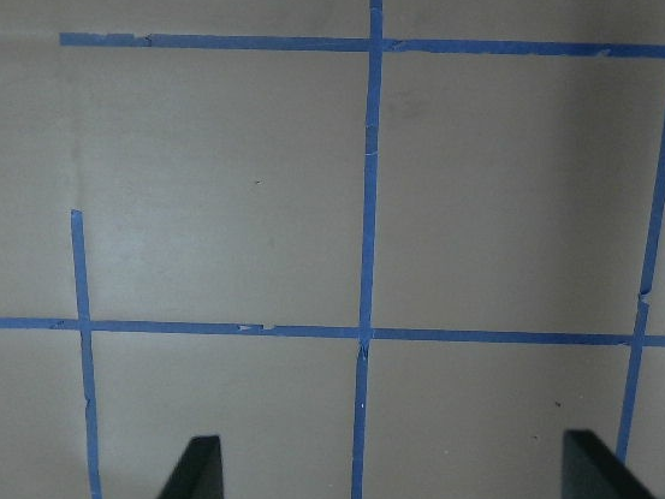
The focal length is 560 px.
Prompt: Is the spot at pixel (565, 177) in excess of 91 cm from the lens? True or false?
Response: False.

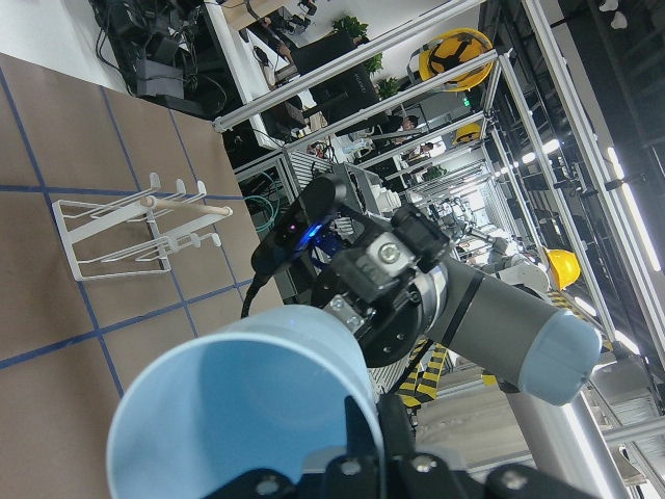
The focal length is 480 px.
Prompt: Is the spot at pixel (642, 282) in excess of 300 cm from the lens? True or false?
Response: False.

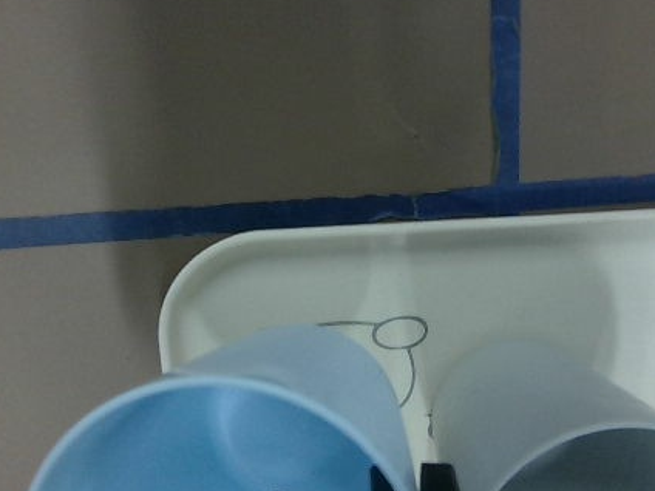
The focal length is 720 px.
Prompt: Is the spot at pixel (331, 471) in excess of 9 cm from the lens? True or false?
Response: True.

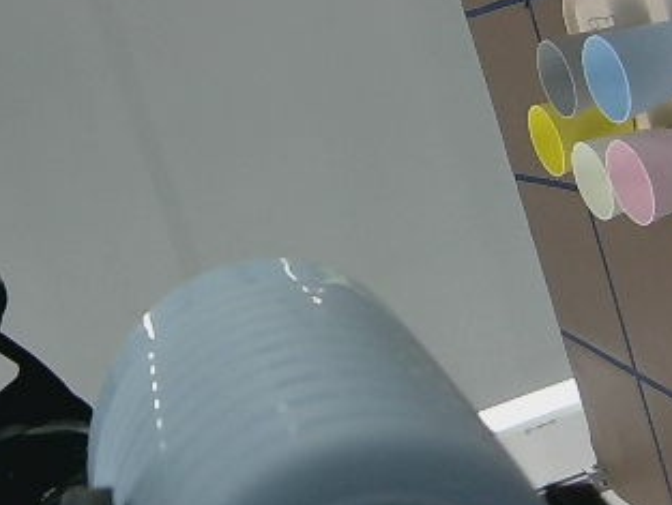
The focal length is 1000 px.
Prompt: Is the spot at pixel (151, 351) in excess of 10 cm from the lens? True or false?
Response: True.

